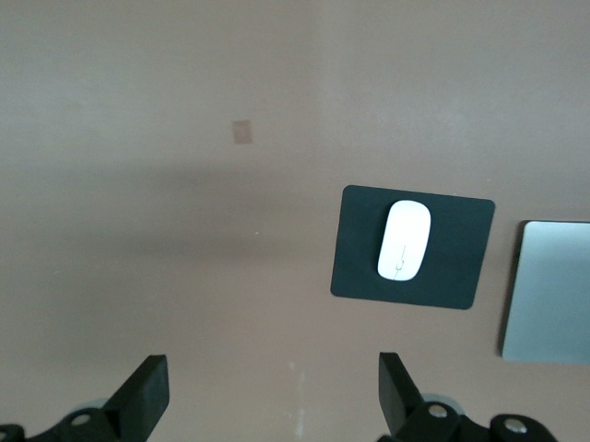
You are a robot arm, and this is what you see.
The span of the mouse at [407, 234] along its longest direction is 11.1 cm.
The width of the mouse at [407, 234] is 5.9 cm.
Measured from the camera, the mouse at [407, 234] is 47.4 cm away.
